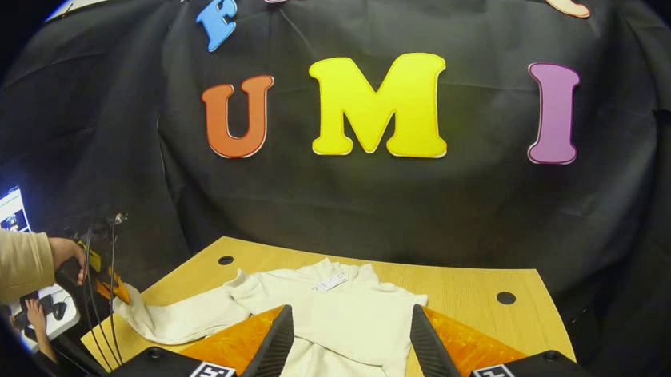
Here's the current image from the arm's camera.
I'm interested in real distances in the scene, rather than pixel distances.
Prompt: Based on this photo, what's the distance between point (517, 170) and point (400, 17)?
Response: Roughly 56.8 centimetres.

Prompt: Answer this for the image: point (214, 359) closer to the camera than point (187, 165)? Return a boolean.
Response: True

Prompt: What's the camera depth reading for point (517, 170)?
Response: Its depth is about 54.7 centimetres.

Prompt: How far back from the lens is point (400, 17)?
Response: 54.3 centimetres.

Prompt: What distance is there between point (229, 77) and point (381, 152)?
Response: That's roughly 59.8 centimetres.

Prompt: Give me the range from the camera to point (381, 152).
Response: Looks like 67.0 centimetres.

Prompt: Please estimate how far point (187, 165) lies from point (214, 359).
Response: It's about 106.1 centimetres.

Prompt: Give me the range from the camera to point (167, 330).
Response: Depth: 43.8 centimetres.

